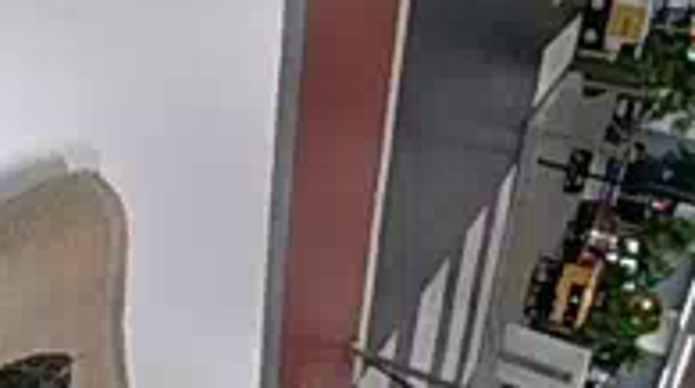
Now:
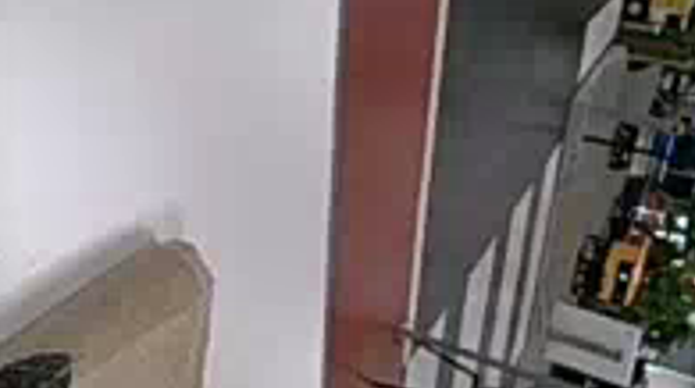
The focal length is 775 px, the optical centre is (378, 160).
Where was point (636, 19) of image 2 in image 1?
[591, 47]
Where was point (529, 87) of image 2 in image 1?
[485, 109]
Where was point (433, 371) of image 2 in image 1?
out of view
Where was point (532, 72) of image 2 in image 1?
[489, 95]
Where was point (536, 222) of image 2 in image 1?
[490, 243]
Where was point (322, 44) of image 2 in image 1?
[265, 73]
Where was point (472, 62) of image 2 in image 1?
[428, 84]
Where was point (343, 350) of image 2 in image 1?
[292, 368]
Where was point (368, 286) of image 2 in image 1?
[320, 304]
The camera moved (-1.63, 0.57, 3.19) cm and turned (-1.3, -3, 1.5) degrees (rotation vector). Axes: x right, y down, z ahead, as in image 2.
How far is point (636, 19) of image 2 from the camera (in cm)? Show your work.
Same point in image 1: (591, 47)
Lens distortion: small
Without the rotation = (591, 47) rotated by (1.3, 3, -1.5) degrees = (633, 21)
Shift in x = 633 - 636 = -3 px, too small to triangulate
Estimated depth ≈ 893.8 cm
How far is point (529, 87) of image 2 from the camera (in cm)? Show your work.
Same point in image 1: (485, 109)
Lens distortion: small
Without the rotation = (485, 109) rotated by (1.3, 3, -1.5) degrees = (525, 87)
Shift in x = 525 - 529 = -4 px, too small to triangulate
Estimated depth ≈ 524.3 cm
